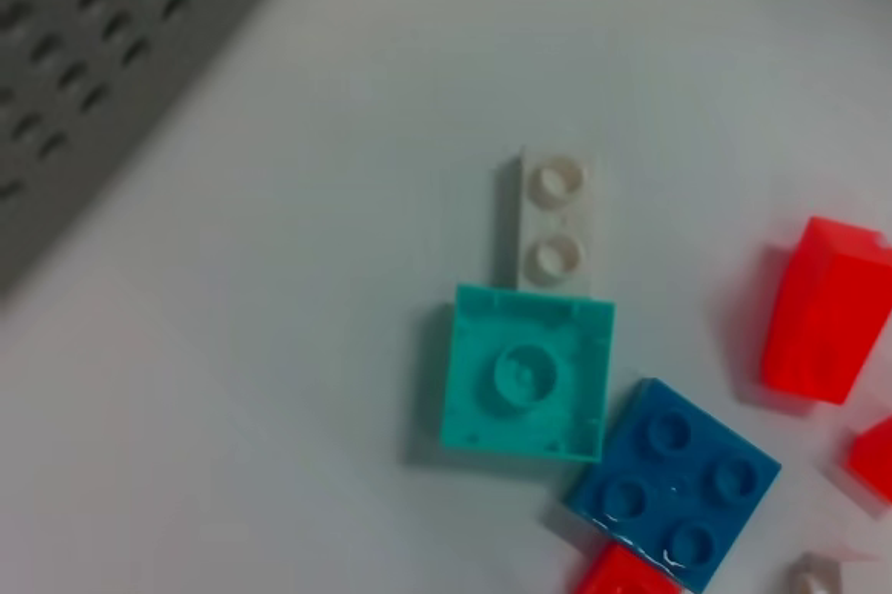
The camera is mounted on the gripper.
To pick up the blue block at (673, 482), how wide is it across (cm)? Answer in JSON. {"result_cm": 3.2}
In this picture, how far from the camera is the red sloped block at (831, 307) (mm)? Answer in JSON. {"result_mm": 182}
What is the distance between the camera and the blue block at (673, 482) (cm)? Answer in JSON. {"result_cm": 18.6}
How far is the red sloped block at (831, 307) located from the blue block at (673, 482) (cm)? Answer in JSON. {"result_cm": 4.6}
